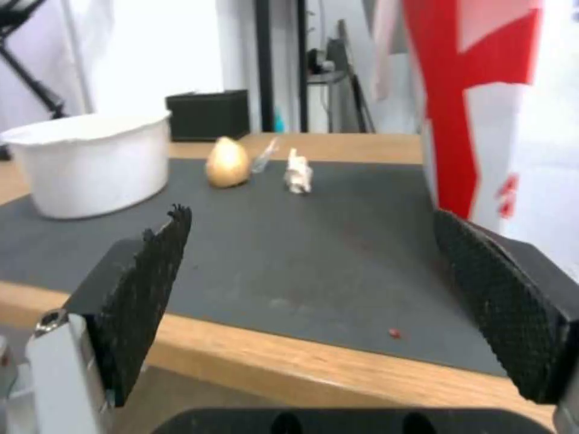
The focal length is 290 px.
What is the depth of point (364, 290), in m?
0.269
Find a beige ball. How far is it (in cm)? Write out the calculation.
Pixel: (228, 166)
Edges: (206, 162), (249, 162)
Size in the image = 249 - 206 = 43 px
True size ≈ 7.2 cm
Distance from the camera = focal length · true size / size in the image = 290 · 7.2 / 43 = 48.6 cm
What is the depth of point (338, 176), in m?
0.517
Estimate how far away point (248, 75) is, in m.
1.089
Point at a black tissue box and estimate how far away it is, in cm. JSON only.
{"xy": [202, 116], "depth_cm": 82.9}
